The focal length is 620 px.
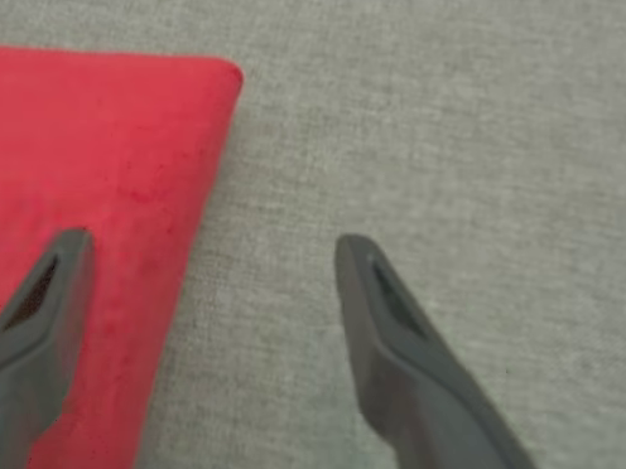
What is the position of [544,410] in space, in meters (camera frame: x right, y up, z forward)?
(0.045, -0.034, 0.129)

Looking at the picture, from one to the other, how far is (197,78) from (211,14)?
40 millimetres

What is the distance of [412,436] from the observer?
78 mm

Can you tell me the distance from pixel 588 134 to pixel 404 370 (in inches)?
4.03

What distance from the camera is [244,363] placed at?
126mm

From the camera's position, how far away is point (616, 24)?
0.577 feet

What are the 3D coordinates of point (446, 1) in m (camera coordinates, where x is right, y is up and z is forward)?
(0.036, 0.064, 0.175)

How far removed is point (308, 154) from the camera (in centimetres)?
14.8

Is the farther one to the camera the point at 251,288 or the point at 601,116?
the point at 601,116

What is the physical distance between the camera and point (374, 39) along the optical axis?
0.545 ft

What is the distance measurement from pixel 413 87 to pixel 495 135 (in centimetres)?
2.3

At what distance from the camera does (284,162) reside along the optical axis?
14.6 centimetres

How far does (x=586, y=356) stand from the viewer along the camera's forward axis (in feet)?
0.440

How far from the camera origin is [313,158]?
148 mm

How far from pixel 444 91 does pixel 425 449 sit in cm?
10.7

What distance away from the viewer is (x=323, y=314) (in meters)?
0.132

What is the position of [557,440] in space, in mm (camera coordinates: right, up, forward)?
(46, -39, 127)

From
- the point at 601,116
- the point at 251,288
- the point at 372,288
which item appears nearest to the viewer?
the point at 372,288

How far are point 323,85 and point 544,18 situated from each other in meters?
0.065

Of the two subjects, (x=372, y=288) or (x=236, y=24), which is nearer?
(x=372, y=288)

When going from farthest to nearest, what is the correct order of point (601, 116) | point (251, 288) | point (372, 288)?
point (601, 116) → point (251, 288) → point (372, 288)
